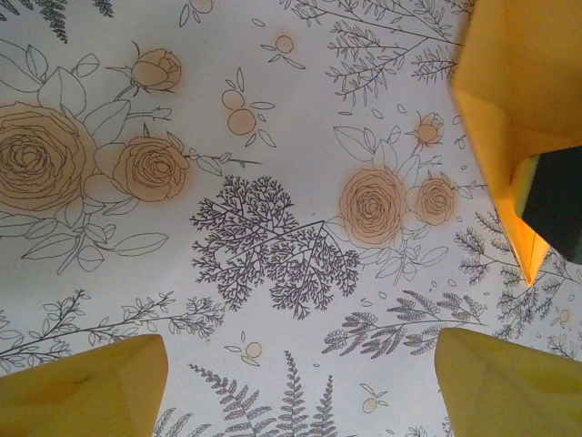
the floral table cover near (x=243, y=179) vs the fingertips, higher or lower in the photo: Higher.
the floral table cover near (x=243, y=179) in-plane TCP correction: Left: 2.5 cm / up: 1.9 cm.
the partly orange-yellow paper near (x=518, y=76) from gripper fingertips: 21.2 cm.
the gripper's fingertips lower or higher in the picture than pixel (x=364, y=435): Higher.
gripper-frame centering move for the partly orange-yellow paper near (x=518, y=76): Right: 13.1 cm / up: 5.7 cm.
